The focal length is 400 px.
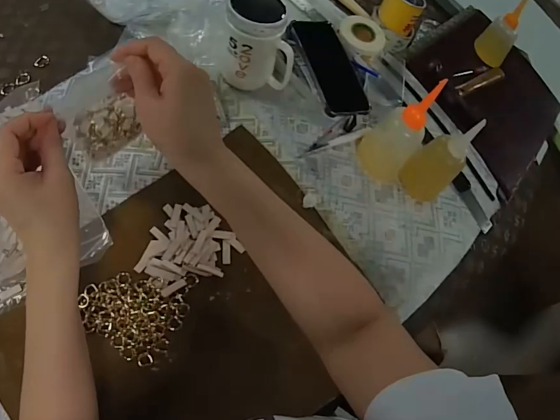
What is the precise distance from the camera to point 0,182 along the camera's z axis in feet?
0.809

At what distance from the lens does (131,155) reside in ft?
1.607

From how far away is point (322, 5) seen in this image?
70.0cm

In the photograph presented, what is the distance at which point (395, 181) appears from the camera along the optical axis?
0.587 meters

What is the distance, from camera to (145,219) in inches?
17.95

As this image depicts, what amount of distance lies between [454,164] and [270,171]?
0.268 metres

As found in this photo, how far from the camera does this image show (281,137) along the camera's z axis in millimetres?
556

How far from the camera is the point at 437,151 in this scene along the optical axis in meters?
0.521

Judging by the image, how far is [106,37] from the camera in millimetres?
560

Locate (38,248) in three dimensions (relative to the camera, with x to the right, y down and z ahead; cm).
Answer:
(-19.1, 3.0, 27.3)

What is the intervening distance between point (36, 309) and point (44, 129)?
0.157 m

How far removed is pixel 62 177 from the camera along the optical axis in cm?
28.5

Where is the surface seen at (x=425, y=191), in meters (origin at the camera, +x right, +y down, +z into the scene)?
(0.228, -0.031, 0.585)

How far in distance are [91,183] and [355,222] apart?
0.357 metres

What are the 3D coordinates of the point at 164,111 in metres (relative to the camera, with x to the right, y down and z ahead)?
(-0.089, -0.080, 0.303)

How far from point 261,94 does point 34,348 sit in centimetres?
46.1
